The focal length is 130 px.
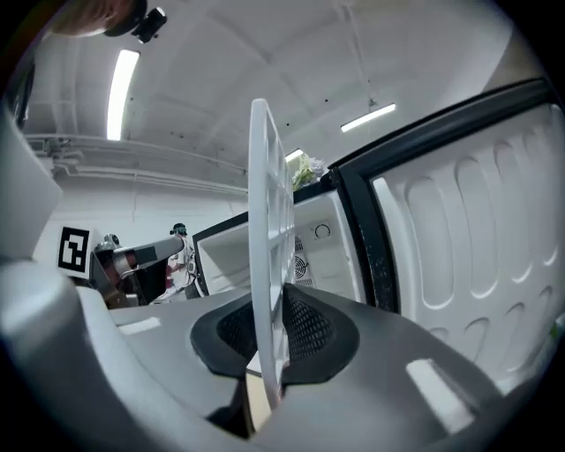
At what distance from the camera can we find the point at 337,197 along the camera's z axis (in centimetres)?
19.9

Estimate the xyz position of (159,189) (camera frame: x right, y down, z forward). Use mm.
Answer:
(-2866, -792, 2406)

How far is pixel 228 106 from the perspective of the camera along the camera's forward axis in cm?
211.5

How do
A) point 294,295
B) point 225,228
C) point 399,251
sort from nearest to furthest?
point 294,295
point 399,251
point 225,228

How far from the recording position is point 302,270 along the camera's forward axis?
43.5 cm

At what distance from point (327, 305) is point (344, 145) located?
4.644 m

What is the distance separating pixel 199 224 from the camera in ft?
10.001

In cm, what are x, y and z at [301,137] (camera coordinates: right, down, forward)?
(57.4, -259.3, 359.3)

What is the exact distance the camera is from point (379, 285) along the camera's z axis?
0.408 feet

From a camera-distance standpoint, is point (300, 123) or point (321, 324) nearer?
point (321, 324)

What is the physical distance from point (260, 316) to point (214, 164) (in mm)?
4125

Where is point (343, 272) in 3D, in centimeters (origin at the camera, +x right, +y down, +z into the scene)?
(19.2, 15.4, 38.3)

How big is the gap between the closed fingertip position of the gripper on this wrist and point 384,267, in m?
0.120

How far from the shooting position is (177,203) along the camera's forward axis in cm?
272.4

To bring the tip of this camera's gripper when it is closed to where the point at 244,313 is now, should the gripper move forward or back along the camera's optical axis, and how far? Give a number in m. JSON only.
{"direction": "back", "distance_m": 0.036}

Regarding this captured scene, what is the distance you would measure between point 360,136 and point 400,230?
4580 mm

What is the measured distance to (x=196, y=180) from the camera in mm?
2772

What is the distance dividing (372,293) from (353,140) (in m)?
4.590

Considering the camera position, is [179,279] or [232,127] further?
[232,127]

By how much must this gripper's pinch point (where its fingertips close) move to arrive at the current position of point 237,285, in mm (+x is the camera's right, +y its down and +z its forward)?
(-146, 157, 307)

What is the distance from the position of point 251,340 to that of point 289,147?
4.629 metres

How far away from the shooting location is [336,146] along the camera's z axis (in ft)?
12.068

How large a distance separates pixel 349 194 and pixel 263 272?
0.129 meters

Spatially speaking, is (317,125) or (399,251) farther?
(317,125)

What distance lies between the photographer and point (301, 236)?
0.442 meters

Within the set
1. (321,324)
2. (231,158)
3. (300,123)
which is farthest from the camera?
(231,158)

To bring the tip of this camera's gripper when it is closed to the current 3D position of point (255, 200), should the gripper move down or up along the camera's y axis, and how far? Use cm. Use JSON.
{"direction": "up", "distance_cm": 6.5}
